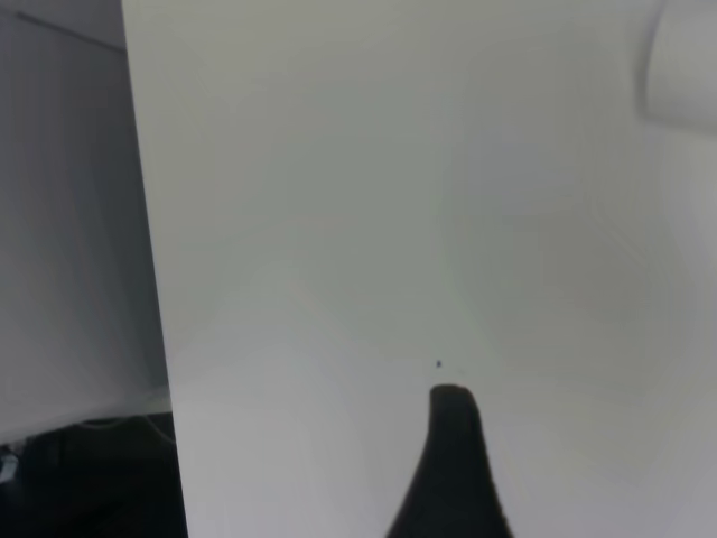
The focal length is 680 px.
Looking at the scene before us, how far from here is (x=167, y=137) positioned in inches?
21.13

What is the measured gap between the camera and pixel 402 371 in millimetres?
458

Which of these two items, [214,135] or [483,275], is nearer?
[483,275]

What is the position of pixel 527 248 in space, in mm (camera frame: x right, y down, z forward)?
(99, -18, 423)

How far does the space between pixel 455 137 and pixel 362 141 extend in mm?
66

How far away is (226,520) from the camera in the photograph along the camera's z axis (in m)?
0.520

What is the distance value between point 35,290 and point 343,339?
240 millimetres

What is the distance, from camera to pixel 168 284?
1.774 ft

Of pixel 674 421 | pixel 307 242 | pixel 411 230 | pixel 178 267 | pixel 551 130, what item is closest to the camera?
pixel 674 421

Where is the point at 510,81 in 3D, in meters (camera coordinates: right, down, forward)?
(0.089, -0.121, 0.426)

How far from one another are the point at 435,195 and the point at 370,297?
0.082m

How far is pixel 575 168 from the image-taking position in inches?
16.17

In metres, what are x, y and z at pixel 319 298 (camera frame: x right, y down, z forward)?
(-0.033, 0.015, 0.483)

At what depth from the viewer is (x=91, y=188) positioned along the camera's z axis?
608 mm

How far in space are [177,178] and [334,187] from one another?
0.137 m

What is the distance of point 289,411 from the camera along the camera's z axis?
0.495 metres

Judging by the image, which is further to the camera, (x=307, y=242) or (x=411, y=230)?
(x=307, y=242)

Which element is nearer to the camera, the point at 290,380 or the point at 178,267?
the point at 290,380

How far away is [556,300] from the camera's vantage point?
41.6cm

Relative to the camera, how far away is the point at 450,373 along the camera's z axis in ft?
1.456

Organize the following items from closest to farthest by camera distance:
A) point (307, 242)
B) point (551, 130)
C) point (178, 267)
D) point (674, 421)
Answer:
point (674, 421), point (551, 130), point (307, 242), point (178, 267)

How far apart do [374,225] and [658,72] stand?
19.3 cm

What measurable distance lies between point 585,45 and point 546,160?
70 mm
